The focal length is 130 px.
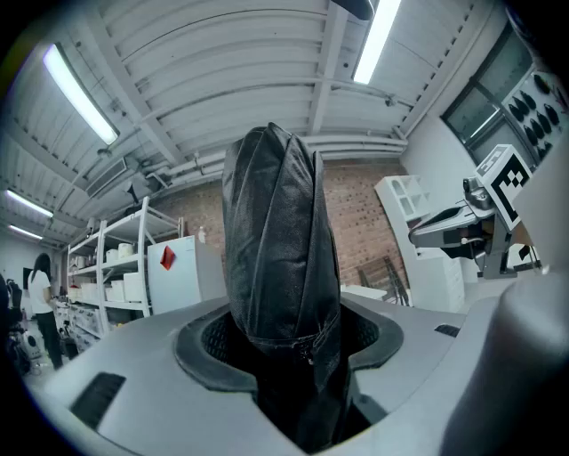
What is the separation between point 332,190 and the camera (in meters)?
1.713

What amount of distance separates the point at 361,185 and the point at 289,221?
6.848 ft

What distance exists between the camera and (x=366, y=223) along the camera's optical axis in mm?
1599

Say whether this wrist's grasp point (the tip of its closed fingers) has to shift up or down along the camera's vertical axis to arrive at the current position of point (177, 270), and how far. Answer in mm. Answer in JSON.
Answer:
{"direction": "down", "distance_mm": 269}

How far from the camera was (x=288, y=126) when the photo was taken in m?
1.560

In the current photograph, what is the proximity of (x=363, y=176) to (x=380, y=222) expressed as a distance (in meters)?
0.728

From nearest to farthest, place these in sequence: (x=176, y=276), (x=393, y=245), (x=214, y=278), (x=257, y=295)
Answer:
(x=257, y=295) < (x=176, y=276) < (x=214, y=278) < (x=393, y=245)

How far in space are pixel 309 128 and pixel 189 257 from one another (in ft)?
6.446

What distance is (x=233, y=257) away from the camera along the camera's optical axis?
0.067 meters

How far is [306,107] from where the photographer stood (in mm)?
1323

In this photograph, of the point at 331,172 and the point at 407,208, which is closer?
the point at 407,208

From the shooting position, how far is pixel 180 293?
767mm

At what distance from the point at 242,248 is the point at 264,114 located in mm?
1876

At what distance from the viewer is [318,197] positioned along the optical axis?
73 mm

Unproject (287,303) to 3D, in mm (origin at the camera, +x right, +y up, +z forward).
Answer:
(0, -37, 60)

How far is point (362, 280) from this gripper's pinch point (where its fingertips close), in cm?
164.1

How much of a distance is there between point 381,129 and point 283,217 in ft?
9.293

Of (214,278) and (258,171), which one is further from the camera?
(214,278)

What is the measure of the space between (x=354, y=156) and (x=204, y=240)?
7.782 feet

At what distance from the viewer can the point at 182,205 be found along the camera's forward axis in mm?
1582

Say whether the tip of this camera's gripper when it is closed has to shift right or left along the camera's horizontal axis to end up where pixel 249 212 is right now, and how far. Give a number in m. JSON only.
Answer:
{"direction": "left", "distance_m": 0.027}

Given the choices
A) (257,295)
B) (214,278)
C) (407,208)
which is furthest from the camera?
(407,208)

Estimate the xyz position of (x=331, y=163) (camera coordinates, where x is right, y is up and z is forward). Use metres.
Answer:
(0.653, 0.947, 1.841)

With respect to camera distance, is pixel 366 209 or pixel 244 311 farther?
pixel 366 209

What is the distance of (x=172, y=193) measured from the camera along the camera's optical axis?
5.336 feet

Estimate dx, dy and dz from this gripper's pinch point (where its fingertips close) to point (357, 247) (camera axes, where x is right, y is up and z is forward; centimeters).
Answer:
(84.9, -19.3, 140.5)

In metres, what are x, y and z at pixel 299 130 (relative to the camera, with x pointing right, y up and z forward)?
(0.165, 1.350, 1.640)
